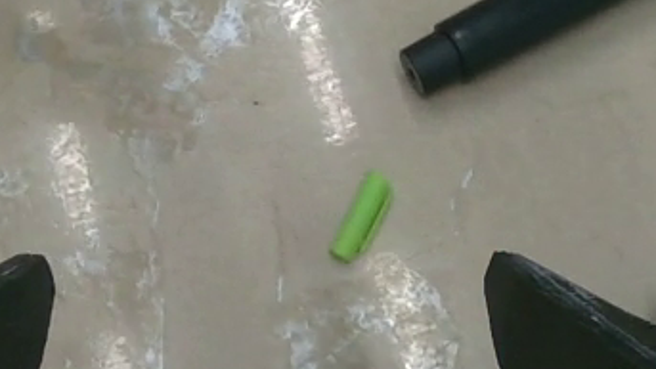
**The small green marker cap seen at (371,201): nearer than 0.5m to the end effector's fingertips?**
yes

